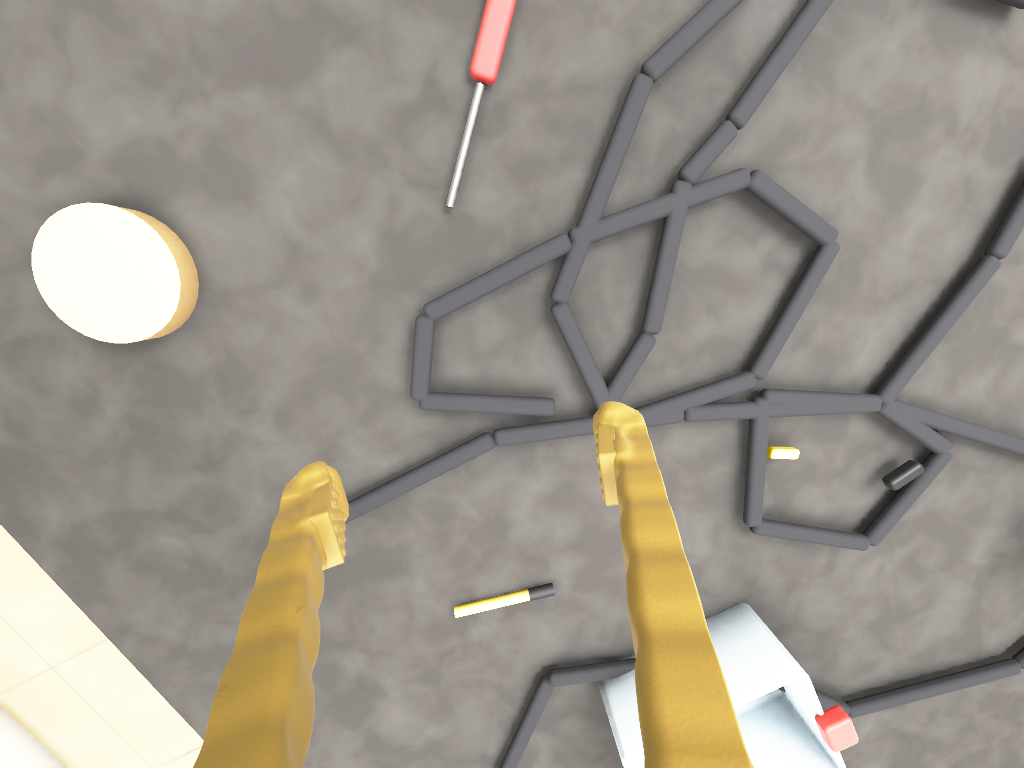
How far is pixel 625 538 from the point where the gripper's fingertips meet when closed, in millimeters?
86

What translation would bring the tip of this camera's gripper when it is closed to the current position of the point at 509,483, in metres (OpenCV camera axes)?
(0.014, 0.064, 0.237)

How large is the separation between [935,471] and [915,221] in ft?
0.776

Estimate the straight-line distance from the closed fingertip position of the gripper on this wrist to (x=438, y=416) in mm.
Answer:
222

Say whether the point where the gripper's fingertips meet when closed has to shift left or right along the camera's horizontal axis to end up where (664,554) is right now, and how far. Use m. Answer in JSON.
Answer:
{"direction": "right", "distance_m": 0.046}

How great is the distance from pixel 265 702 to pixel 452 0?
1.346 feet

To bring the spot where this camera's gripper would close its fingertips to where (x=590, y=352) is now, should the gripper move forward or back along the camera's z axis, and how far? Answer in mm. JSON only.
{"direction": "forward", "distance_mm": 196}

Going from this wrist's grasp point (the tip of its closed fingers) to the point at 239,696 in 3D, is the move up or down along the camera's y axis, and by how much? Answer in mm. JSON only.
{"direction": "down", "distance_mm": 22}

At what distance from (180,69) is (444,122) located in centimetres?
18.9

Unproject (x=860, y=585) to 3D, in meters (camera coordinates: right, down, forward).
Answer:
(0.376, 0.217, 0.469)

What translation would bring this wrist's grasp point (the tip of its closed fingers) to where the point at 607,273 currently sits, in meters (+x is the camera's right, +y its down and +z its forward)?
(0.097, -0.124, 0.199)

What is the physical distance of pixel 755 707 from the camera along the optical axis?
48.6 cm

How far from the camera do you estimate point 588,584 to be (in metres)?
0.441

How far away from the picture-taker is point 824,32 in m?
0.340

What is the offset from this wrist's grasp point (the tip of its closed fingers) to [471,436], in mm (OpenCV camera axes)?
(-21, 18, 223)

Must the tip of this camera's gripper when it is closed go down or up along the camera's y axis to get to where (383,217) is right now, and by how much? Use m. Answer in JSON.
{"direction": "up", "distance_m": 0.162}

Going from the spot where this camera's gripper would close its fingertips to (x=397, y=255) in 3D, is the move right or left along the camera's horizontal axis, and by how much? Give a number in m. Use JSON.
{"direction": "left", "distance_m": 0.077}

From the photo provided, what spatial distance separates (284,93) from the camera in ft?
1.050

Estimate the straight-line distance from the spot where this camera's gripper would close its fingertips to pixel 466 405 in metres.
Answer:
0.197

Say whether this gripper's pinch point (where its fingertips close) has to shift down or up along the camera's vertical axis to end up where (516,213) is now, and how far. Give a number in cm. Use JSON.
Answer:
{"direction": "up", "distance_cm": 16.8}
